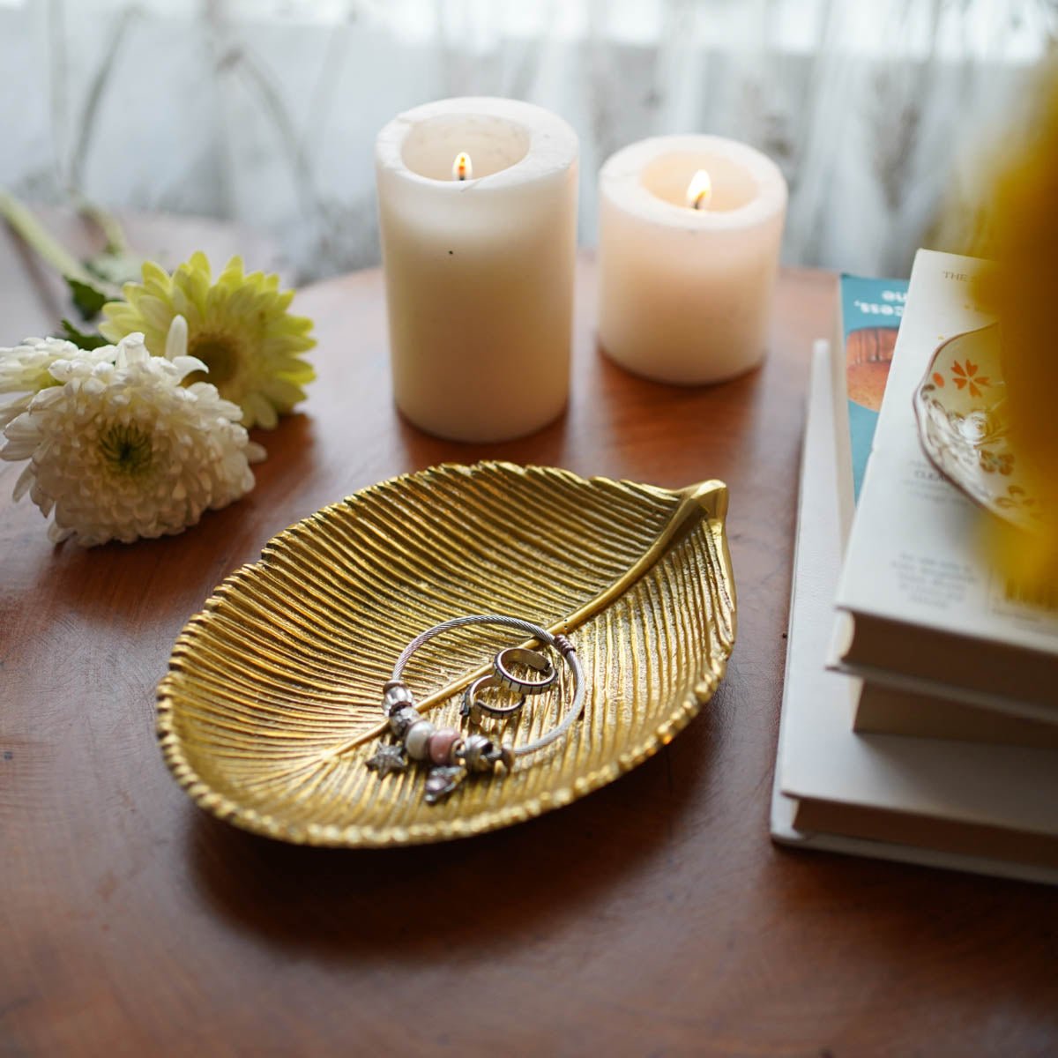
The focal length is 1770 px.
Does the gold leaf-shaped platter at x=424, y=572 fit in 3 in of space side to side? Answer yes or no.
No.

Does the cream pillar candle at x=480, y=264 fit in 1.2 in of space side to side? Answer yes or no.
No.

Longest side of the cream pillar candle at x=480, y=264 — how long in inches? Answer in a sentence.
The object referred to as the cream pillar candle at x=480, y=264 is roughly 5.0 in long.

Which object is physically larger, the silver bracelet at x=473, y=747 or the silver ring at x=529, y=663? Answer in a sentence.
In actual size, the bigger of the silver bracelet at x=473, y=747 and the silver ring at x=529, y=663 is the silver bracelet.

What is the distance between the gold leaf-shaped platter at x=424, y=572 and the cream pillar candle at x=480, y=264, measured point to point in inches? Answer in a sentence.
The real-world distance between the gold leaf-shaped platter at x=424, y=572 and the cream pillar candle at x=480, y=264 is approximately 4.6 in.

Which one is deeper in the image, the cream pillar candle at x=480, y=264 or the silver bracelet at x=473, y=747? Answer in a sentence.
As for the silver bracelet at x=473, y=747 and the cream pillar candle at x=480, y=264, the farther away is the cream pillar candle.

